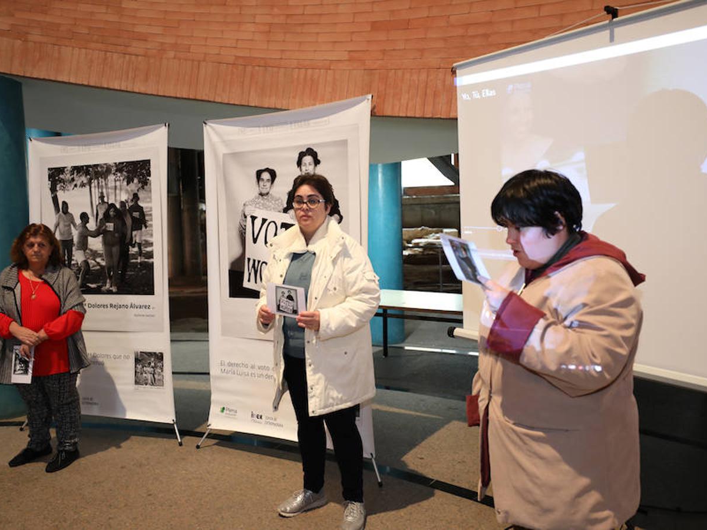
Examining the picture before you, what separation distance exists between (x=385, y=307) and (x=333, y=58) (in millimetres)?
2317

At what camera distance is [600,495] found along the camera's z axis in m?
1.38

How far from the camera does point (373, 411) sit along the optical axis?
4.23 metres

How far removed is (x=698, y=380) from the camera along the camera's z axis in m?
2.09

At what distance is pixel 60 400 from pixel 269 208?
1.75m

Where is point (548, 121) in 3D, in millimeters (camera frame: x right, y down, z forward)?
(886, -654, 2429)

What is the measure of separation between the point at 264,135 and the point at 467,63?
4.18 feet

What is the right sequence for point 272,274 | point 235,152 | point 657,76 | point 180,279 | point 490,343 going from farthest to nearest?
point 180,279 → point 235,152 → point 272,274 → point 657,76 → point 490,343

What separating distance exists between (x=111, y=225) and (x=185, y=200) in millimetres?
7814

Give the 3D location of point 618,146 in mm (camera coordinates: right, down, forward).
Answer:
(1112, -497, 2258)

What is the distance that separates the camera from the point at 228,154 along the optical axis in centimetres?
336

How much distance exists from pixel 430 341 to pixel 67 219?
459cm

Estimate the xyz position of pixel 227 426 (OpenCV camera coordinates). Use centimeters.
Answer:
(-82, 105, 342)

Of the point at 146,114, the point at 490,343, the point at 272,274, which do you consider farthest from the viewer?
the point at 146,114

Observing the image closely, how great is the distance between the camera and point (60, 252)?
3.32m

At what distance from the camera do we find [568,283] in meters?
1.28

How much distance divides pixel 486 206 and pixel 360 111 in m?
0.89

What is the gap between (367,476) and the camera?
306 centimetres

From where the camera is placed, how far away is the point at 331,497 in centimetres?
282

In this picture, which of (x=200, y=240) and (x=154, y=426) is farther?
(x=200, y=240)

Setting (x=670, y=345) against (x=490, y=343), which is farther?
(x=670, y=345)

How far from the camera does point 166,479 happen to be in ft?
9.99

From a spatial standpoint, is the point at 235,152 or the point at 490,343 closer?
the point at 490,343
